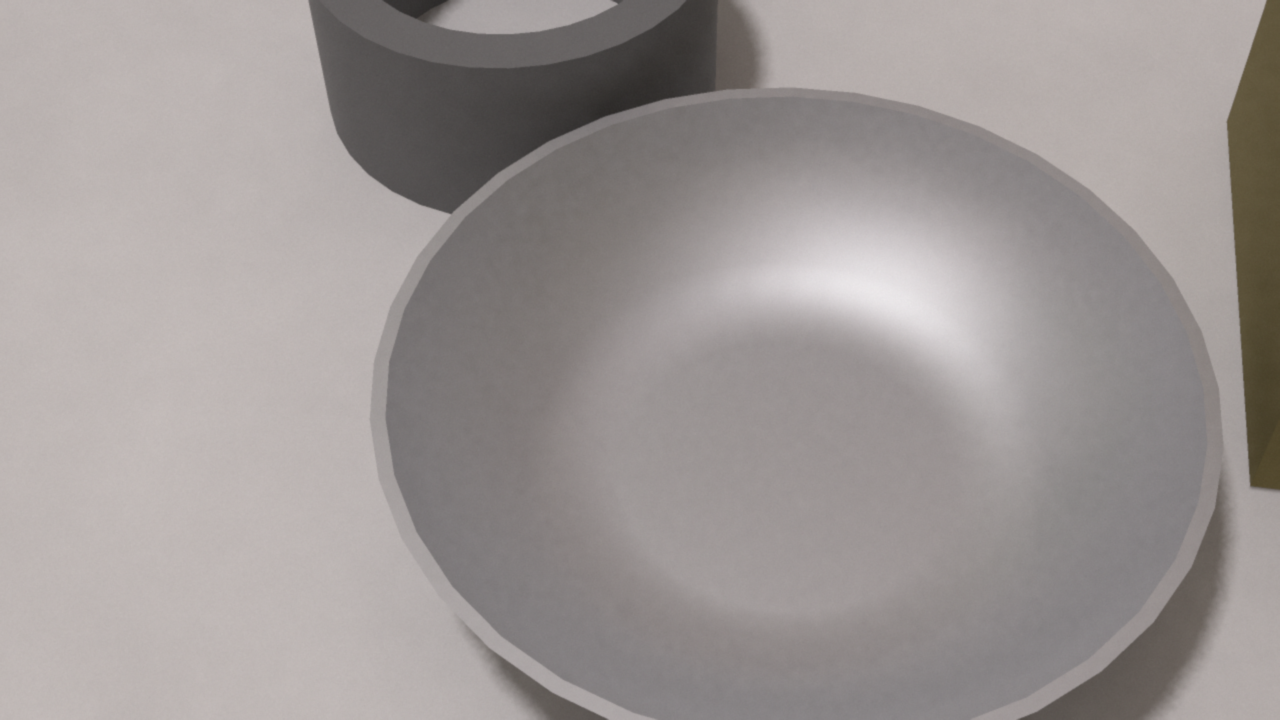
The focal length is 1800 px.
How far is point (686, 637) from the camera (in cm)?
34.9
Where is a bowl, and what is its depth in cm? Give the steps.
Pixel: (796, 416)
Edge pixels: (371, 403), (1219, 403)
Size in pixels = 1219 - 371 = 848 px
Real size ≈ 16.3 cm
Distance from the camera = focal length × real size / size in pixels = 1800 × 16.3 / 848 = 34.6 cm
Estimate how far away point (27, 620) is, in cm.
35.9
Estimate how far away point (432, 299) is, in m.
0.370
